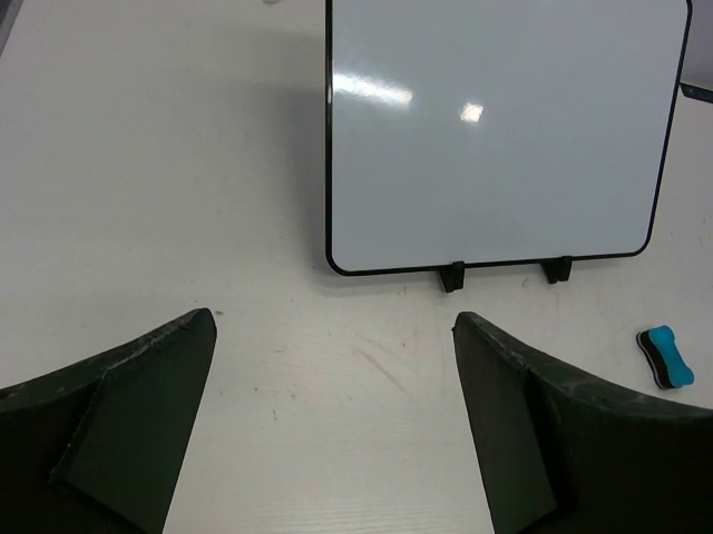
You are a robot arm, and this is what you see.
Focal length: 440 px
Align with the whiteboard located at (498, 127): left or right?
right

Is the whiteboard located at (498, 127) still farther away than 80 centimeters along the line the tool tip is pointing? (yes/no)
no

